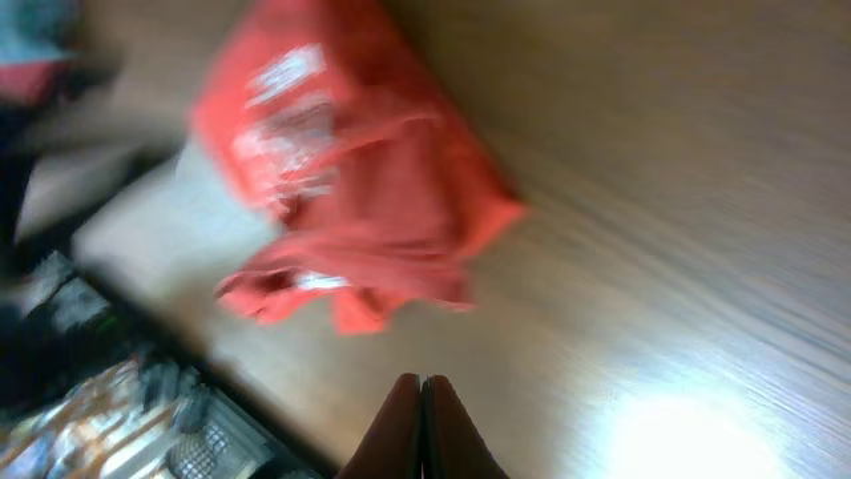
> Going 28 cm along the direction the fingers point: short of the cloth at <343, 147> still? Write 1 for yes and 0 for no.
0
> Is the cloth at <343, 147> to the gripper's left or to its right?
Left.
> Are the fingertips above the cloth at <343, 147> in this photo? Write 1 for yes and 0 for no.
0.
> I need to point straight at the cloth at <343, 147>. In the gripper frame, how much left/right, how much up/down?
Left: 4.2 cm, up: 2.0 cm.
